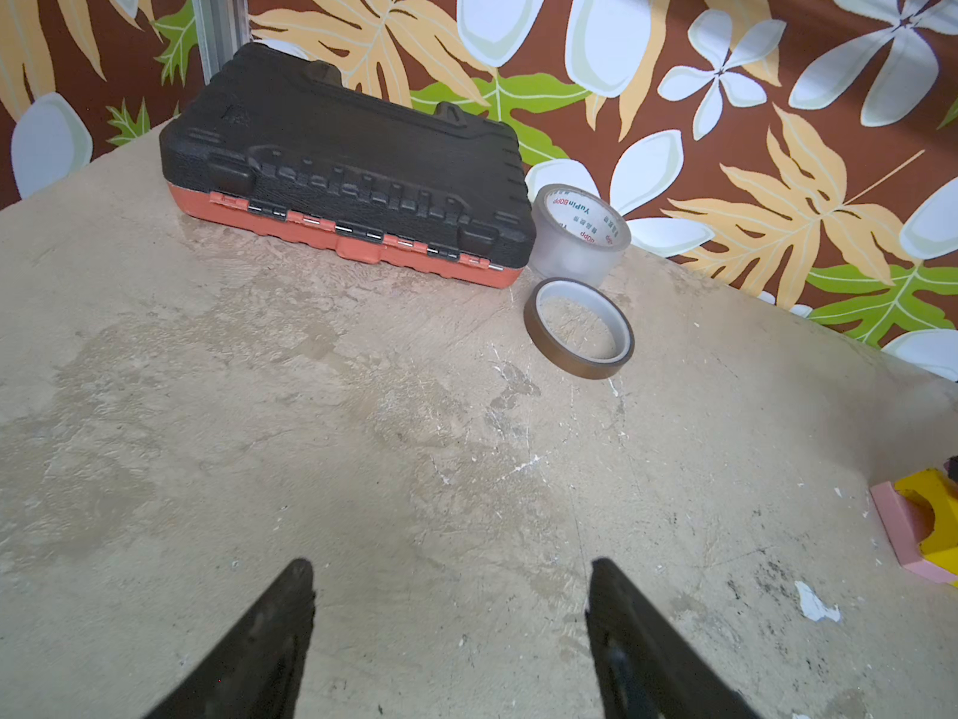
L/R offset to the pink block at (x=907, y=522)	33.7 centimeters to the right
fingertip plane to the pink block at (x=907, y=522)	14.7 centimeters
